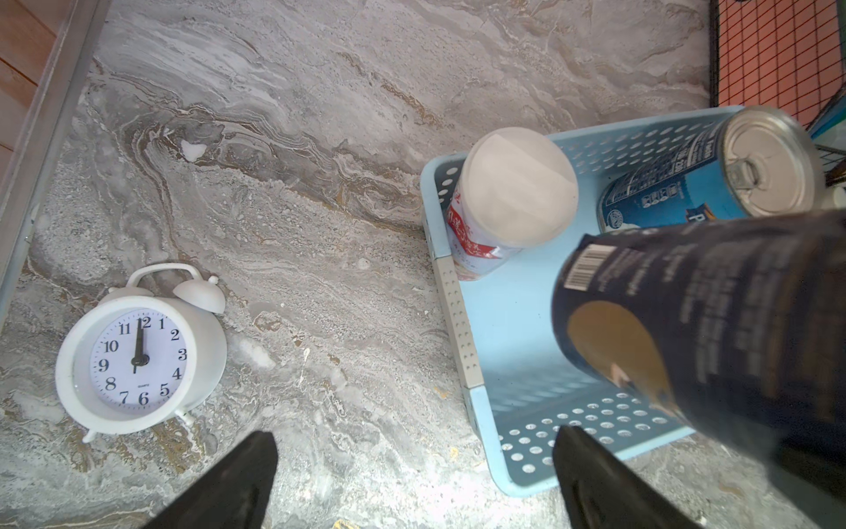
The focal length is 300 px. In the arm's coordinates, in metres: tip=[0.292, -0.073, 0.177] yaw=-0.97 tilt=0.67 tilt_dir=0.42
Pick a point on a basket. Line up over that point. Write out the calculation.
Basket: pixel (457, 321)
Spot straight below the gripper: (390, 368)
Offset right in the picture ≈ 0.037 m
Offset up in the picture ≈ 0.036 m
Picture right, in the arm's axes = (cos(yaw), sin(yaw)) = (cos(-0.97), sin(-0.97)) = (0.565, -0.825)
Picture up, in the arm's axes = (-sin(yaw), cos(yaw)) = (0.825, 0.565)
Move = offset right · picture right + offset up · picture up = 0.037 · (0.565, -0.825) + 0.036 · (0.825, 0.565) = (0.051, -0.010) m
Goal = tip + move = (0.292, -0.073) + (0.051, -0.010) = (0.343, -0.083) m
Length of the move = √(0.051² + (-0.010)²) = 0.052 m
Lined up to begin with (within 0.02 m)? 0.052 ≥ 0.02, so no
